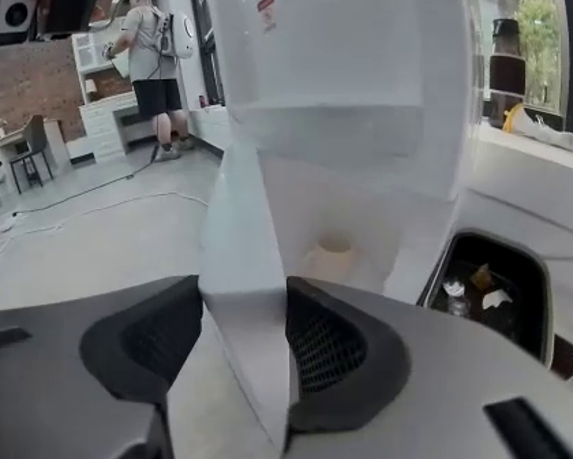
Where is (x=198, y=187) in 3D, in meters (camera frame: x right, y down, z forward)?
(-0.498, -0.226, 1.085)

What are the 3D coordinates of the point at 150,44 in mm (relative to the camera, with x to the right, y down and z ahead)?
(-1053, -1462, 992)

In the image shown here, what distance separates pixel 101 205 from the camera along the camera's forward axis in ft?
3.13

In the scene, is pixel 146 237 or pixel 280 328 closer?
pixel 280 328

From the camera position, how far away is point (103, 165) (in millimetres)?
1656

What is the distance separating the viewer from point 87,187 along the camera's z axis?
119.3 cm

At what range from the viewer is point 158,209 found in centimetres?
91.8

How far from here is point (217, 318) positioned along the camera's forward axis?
0.10 metres

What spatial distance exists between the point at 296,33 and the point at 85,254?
103.0cm

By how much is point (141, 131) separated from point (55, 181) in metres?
1.35

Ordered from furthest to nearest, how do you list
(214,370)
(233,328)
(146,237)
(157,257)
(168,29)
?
(168,29), (146,237), (157,257), (214,370), (233,328)

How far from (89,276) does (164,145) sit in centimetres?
142.8

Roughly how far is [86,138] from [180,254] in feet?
9.26

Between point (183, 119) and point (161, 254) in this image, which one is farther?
point (183, 119)

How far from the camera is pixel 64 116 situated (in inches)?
58.69

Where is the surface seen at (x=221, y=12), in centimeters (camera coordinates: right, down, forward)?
(-7.6, -29.7, 17.8)

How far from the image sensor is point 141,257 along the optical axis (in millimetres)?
657

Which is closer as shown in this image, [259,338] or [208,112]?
[259,338]

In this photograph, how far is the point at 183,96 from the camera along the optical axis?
5.874 feet

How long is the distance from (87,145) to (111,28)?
171.5 cm

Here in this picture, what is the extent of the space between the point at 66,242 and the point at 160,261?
1.995ft

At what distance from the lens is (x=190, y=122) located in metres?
1.89

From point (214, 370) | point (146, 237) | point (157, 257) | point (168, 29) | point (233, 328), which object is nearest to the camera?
point (233, 328)
